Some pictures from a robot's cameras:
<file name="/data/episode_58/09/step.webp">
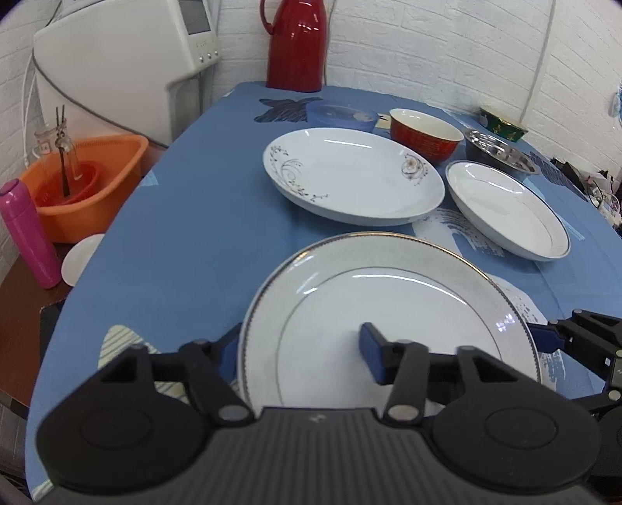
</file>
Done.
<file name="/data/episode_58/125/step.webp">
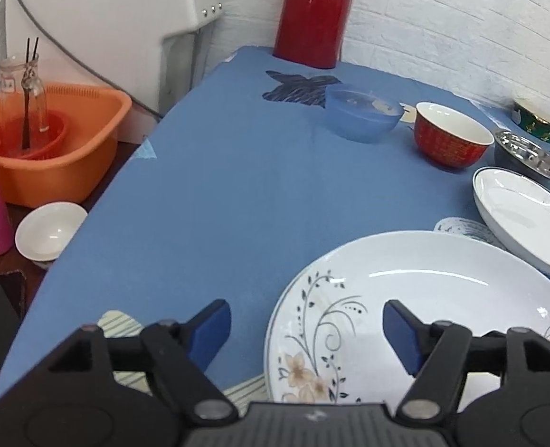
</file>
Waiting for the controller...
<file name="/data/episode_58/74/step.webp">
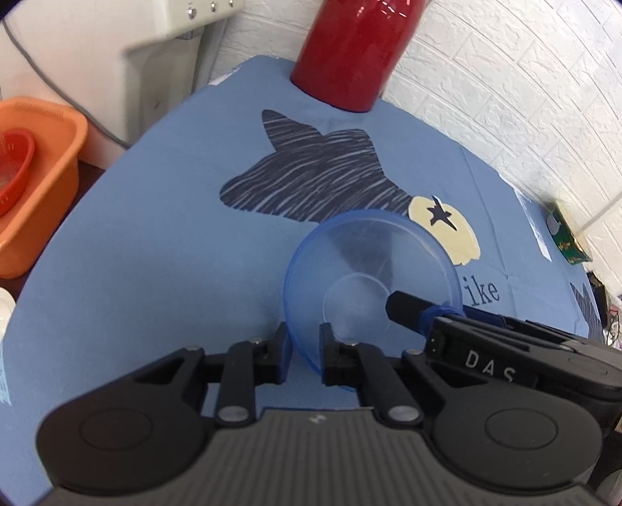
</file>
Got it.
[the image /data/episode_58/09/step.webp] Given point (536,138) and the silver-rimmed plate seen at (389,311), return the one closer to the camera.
The silver-rimmed plate seen at (389,311)
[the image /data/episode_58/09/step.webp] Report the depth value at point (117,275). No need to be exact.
7in
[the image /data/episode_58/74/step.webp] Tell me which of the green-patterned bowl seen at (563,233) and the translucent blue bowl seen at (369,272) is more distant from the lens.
The green-patterned bowl
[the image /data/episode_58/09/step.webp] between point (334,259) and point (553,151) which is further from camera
Point (553,151)
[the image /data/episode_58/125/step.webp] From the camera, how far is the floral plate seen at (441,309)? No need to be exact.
7in
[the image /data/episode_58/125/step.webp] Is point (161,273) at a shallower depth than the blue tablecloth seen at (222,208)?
Yes
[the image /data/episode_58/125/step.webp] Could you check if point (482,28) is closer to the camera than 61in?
Yes
